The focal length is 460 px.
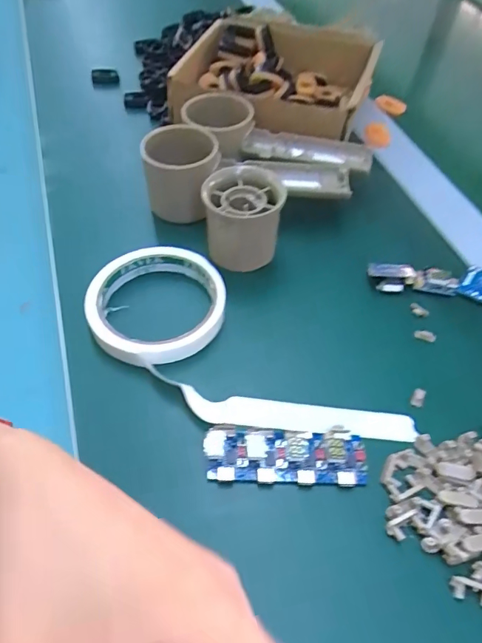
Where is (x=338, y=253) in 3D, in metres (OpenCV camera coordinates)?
(0.072, -0.049, 0.353)

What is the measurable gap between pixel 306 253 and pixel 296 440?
0.501 feet

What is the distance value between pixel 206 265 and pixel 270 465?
150 mm

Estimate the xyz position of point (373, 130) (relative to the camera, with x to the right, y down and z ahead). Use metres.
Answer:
(0.132, -0.190, 0.488)

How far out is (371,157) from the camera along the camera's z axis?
400 mm

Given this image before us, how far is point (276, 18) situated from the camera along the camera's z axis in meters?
0.480

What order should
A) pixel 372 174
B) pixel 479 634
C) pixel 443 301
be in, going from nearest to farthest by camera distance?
pixel 479 634 < pixel 443 301 < pixel 372 174

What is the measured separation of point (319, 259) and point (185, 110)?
16.7cm

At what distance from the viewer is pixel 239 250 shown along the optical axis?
0.334 m

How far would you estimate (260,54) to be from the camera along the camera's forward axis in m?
0.473

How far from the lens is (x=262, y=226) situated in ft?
1.048

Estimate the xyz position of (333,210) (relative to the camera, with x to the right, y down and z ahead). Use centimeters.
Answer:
(7.0, -8.4, 36.4)

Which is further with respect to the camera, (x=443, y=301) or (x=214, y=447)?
(x=443, y=301)

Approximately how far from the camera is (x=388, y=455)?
10.20 inches

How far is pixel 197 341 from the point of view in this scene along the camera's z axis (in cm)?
29.3

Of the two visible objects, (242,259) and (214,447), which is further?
(242,259)

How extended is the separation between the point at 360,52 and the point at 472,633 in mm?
476

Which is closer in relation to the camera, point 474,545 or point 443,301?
point 474,545

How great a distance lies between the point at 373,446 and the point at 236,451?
7.9 centimetres

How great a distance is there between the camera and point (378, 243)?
0.354 meters

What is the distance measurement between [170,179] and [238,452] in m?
0.214

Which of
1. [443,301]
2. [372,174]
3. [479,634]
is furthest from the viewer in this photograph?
[372,174]

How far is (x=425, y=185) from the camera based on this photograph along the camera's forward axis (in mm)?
441
